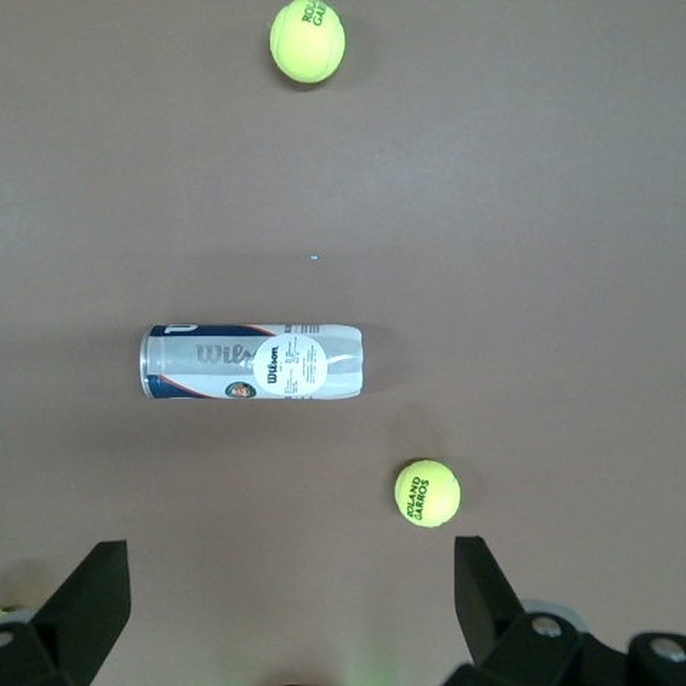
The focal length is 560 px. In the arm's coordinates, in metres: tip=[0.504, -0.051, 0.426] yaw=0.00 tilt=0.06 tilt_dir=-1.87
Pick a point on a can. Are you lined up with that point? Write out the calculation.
Can: at (190, 360)
Where the gripper would land: (321, 339)
Offset right in the image ~ -0.123 m
Offset up in the image ~ -0.016 m
Image right, in the arm's axes = (cos(yaw), sin(yaw)) = (cos(0.00), sin(0.00)) = (1.000, 0.000)
Image up, in the arm's axes = (-sin(yaw), cos(yaw)) = (0.000, 1.000)
Move = offset right * image right + offset up * image up = -0.123 * (1.000, 0.000) + (-0.016) * (0.000, 1.000) = (-0.123, -0.016) m
Goal = tip + move = (0.504, -0.051) + (-0.123, -0.016) = (0.381, -0.067) m
Length of the move = sqrt((-0.123)**2 + (-0.016)**2) = 0.124 m
Lined up (within 0.02 m)? 0.124 >= 0.02, so no
